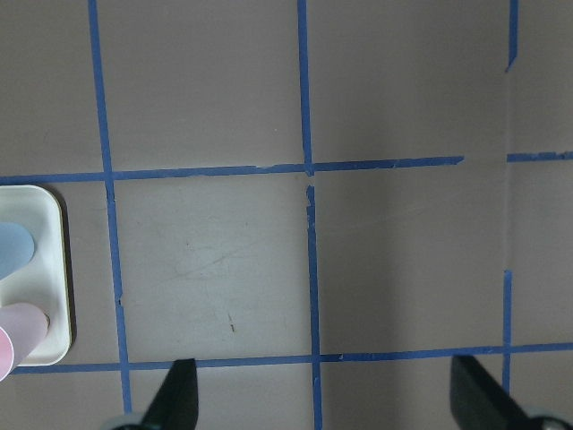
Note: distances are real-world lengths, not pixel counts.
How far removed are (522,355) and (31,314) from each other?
604mm

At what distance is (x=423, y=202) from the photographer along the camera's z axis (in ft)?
1.65

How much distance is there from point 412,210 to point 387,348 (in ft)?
0.58

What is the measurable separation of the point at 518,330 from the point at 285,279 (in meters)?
0.30

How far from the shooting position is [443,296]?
1.690ft

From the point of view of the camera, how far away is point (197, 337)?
0.52 metres

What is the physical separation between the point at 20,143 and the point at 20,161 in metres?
0.02

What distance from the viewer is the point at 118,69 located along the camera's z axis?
483 millimetres

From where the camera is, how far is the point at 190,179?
498mm

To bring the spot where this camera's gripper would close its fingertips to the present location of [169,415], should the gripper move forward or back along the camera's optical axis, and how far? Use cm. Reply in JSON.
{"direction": "back", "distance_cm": 4.8}

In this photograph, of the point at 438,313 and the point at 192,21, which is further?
the point at 438,313

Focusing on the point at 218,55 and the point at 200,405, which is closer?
the point at 218,55

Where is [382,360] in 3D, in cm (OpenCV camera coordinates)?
(11.7, 18.5, 52.4)

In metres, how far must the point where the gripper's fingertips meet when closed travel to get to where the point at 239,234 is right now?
0.35

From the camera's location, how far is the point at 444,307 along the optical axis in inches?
20.34

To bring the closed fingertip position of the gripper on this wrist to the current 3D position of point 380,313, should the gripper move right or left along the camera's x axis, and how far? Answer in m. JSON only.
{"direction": "right", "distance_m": 0.101}

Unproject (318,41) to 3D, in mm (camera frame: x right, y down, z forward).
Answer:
(32, -200, 481)

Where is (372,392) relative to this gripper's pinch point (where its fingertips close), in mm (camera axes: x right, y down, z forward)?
(92, 169, 368)

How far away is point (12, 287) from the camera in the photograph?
0.51 metres

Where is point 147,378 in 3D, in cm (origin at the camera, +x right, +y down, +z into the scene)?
(-18.1, 20.8, 52.4)

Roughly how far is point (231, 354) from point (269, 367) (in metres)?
0.05

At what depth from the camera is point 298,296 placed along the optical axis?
1.686 feet

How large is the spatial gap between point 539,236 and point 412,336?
7.80 inches

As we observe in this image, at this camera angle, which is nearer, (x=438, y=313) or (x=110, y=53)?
(x=110, y=53)

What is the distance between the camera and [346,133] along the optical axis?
1.615 feet
